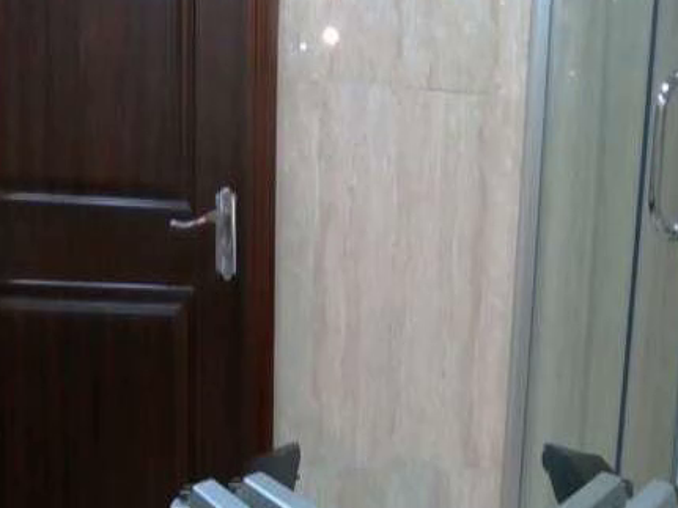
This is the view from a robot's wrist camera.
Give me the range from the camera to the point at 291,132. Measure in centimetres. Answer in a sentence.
Looking through the camera, the point at 291,132 is about 104.1 cm away.
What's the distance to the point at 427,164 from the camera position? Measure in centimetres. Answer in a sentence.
The camera is separated from the point at 427,164 by 104.3 cm.
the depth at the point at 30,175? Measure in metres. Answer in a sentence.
The camera is separated from the point at 30,175 by 1.146 m.
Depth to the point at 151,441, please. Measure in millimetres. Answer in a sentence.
Seen from the camera, the point at 151,441 lies at a depth of 1183 mm.
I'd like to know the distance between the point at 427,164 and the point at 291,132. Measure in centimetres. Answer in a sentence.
The real-world distance between the point at 427,164 and the point at 291,132 is approximately 27.6 cm.
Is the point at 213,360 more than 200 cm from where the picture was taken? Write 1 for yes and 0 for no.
0
